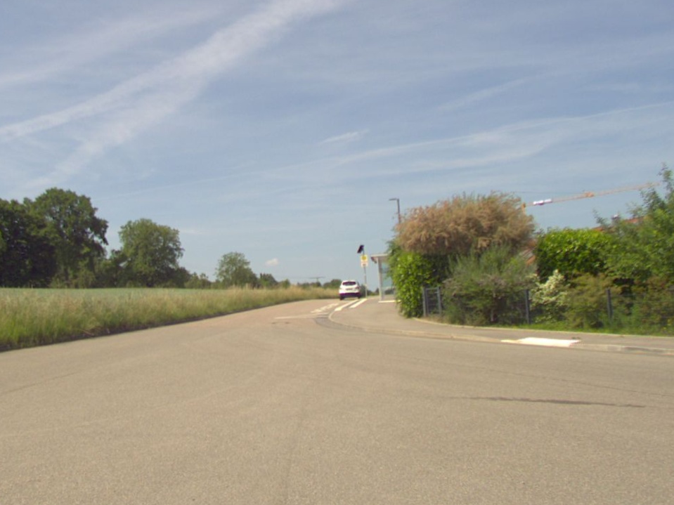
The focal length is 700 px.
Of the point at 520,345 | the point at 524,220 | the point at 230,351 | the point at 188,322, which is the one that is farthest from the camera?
the point at 188,322

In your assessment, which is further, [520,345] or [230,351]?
[520,345]

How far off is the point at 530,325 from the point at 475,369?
9885 millimetres

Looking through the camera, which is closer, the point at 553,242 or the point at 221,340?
the point at 221,340

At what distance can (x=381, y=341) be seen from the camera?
21.0m

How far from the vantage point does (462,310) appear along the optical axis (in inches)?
973

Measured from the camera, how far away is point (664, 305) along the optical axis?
20577 mm

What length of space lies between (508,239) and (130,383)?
18.4m

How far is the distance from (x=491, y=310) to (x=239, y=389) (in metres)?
15.3

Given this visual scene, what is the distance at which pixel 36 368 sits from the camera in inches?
485

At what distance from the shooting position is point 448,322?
25.3 metres

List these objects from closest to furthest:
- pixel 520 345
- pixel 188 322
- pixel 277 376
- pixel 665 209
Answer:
pixel 277 376 < pixel 520 345 < pixel 665 209 < pixel 188 322

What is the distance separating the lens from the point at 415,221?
89.3 ft

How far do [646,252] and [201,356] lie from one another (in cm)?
1552

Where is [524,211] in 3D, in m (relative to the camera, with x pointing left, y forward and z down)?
(-6.49, 26.88, -1.42)

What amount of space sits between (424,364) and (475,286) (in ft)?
34.2

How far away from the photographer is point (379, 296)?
4022 centimetres

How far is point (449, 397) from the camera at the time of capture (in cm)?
993

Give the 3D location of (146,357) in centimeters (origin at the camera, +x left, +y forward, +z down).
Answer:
(408, 1463, 222)

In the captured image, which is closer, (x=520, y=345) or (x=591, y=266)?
(x=520, y=345)

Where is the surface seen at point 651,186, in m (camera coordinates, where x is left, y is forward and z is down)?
(-9.42, 23.95, -1.95)

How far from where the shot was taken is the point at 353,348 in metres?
17.9

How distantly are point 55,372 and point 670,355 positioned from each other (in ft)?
44.0
